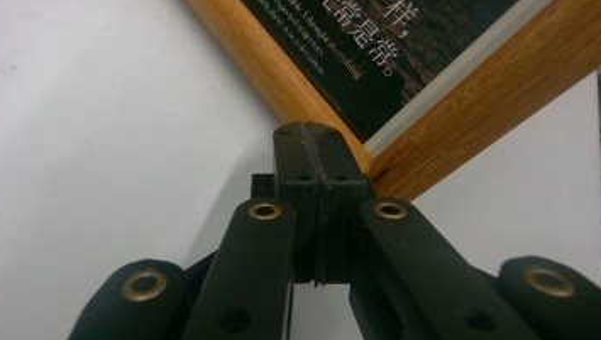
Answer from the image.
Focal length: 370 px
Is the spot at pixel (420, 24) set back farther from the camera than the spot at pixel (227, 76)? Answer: No.
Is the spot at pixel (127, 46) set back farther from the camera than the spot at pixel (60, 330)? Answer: Yes.
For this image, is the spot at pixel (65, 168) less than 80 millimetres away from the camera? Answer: No.
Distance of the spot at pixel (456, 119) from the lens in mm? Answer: About 88 millimetres.
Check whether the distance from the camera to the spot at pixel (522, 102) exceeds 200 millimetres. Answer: No.
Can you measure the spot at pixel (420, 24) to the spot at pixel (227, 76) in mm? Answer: About 64 millimetres.
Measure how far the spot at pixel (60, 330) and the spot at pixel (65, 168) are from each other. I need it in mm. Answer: About 42 millimetres.
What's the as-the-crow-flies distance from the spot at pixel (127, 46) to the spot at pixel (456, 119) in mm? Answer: About 105 millimetres.
